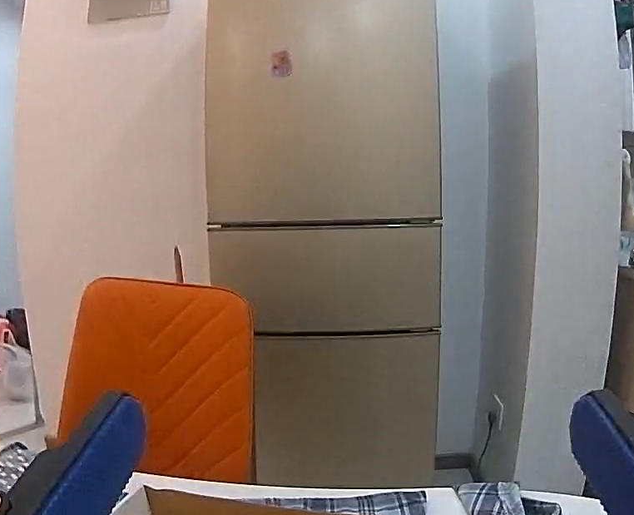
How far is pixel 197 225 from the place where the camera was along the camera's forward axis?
64.94 inches

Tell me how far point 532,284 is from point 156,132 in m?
1.251

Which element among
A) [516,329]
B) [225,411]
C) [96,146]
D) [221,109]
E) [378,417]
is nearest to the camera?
[225,411]

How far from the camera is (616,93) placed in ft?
3.549

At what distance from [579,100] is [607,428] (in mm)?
1239

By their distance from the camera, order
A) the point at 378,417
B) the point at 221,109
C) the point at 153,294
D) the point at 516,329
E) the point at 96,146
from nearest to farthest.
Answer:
1. the point at 153,294
2. the point at 221,109
3. the point at 378,417
4. the point at 516,329
5. the point at 96,146

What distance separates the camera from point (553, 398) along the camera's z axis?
3.987 ft

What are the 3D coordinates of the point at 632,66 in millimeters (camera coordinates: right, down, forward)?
(1061, -648, 1405)

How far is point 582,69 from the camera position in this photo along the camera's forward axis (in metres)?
1.081

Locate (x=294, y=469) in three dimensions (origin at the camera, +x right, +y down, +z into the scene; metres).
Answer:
(-0.062, 0.530, 1.204)

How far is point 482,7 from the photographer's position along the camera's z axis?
1483 millimetres

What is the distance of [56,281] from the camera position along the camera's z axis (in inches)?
67.79

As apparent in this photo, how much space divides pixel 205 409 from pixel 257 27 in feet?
2.635

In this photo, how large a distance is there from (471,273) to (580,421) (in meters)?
1.602

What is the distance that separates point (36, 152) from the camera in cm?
165.1

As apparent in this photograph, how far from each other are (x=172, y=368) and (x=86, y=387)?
185mm

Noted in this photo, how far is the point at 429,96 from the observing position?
3.450ft

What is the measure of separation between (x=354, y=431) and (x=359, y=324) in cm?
27.0

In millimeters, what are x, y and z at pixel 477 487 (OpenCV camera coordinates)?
(169, 250, 491)

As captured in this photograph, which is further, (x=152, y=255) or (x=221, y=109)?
(x=152, y=255)

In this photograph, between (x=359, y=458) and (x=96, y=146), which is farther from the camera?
(x=96, y=146)

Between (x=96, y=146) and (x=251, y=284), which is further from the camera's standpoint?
(x=96, y=146)

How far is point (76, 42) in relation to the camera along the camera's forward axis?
62.16 inches
